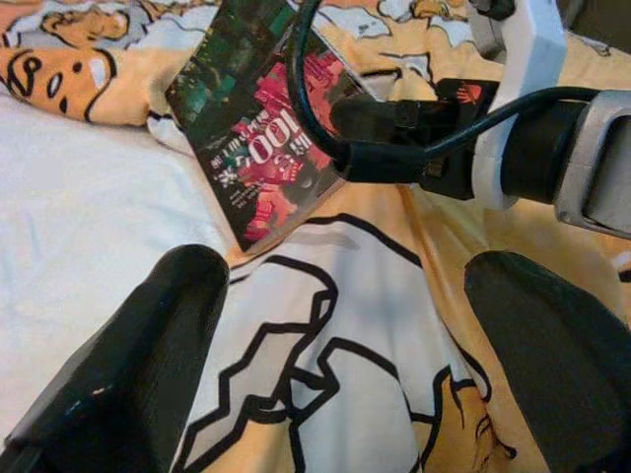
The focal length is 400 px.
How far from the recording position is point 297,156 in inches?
11.17

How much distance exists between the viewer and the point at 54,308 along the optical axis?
25.0 centimetres

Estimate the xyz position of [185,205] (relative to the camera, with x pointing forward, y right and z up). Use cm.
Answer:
(31.7, -10.6, 2.7)

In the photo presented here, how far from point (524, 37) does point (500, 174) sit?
56 mm

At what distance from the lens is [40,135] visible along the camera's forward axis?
1.200 feet

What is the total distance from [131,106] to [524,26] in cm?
33.4

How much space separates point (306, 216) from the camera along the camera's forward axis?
27.9 cm

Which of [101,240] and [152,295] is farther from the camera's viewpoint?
[101,240]

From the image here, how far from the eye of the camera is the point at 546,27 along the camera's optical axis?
161 millimetres

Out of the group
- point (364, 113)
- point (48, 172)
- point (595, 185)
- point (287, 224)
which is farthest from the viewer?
point (48, 172)

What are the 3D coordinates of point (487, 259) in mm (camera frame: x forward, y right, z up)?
(98, 42, -5)

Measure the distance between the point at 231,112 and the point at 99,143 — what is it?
0.140m

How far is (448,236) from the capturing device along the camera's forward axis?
0.903 ft

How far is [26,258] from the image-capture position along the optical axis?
0.274 m

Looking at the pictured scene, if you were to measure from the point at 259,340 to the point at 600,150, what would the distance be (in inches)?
7.32

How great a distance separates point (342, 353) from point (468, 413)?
9.4 cm

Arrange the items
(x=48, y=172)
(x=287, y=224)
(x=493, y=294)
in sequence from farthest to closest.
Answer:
1. (x=48, y=172)
2. (x=287, y=224)
3. (x=493, y=294)

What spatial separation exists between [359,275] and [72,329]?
0.180 m

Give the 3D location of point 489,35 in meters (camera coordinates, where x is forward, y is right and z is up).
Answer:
(0.187, 0.081, 0.097)

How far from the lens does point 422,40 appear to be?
538mm

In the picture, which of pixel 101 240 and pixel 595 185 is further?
pixel 101 240

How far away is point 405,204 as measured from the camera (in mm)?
286

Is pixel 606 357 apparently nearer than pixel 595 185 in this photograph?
Yes
